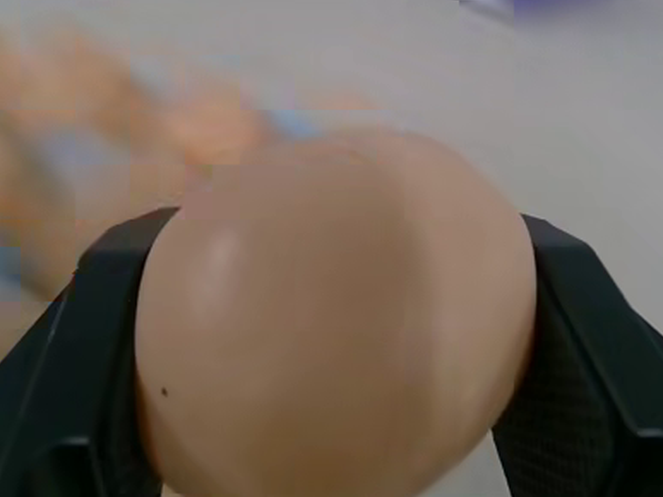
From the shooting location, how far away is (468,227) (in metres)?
0.071

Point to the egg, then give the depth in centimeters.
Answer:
(333, 323), 6.4 centimeters

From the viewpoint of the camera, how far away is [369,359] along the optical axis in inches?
2.52

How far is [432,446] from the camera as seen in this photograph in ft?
0.213

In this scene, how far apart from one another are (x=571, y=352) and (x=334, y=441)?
0.078 ft

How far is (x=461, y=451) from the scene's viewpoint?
0.220 feet

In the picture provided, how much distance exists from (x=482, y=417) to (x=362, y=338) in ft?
0.047

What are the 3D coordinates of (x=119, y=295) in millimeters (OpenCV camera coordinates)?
(-22, 5, 68)

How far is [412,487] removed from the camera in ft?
0.218

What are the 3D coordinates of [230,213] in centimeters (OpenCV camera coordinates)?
(-1.1, -0.4, 6.9)

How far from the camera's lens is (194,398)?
0.205 ft

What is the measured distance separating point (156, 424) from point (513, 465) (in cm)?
4.0

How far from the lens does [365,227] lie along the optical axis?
0.068m

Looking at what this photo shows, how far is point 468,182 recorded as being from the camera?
7.5cm

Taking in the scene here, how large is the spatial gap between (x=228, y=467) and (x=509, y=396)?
0.029m
